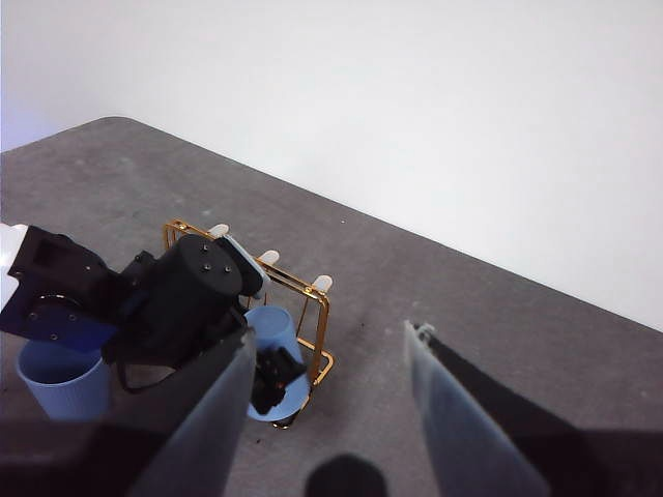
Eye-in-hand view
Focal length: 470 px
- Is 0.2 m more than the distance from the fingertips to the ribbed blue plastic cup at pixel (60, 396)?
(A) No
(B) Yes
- (A)
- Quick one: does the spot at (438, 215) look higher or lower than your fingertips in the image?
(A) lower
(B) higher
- (B)
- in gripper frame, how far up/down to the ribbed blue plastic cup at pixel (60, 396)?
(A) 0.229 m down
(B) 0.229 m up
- (A)
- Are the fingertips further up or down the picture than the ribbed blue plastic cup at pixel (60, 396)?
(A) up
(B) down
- (A)
